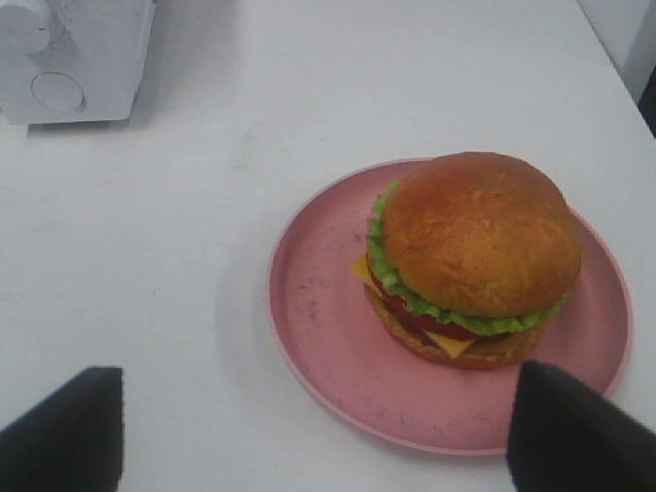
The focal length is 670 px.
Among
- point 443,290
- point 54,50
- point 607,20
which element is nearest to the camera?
point 443,290

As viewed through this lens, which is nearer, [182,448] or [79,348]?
[182,448]

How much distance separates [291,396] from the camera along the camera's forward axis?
384 millimetres

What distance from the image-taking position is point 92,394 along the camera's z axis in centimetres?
10.3

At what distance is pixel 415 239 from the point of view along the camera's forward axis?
1.120 feet

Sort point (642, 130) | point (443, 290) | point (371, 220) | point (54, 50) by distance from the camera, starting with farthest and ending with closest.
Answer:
point (642, 130) → point (54, 50) → point (371, 220) → point (443, 290)

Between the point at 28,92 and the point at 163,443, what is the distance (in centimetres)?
27.9

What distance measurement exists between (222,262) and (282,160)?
102mm

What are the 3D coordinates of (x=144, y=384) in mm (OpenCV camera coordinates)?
(-107, 81, 390)

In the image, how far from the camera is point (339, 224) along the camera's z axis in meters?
0.45

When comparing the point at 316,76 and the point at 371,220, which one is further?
the point at 316,76

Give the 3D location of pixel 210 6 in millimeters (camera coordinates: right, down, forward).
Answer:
(-113, -229, 634)

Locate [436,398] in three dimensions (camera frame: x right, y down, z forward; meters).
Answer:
(0.061, 0.085, 0.377)

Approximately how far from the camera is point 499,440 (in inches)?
14.15

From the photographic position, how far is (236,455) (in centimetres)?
36.3

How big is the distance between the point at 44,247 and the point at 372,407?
0.819 feet

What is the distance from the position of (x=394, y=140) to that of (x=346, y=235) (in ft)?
0.35

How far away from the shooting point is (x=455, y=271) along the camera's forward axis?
1.079ft

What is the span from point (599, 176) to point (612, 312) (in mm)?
136

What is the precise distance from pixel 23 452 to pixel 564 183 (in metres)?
0.46

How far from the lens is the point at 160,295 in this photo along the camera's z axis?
429 millimetres

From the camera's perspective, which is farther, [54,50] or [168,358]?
[54,50]

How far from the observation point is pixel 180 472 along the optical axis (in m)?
0.36
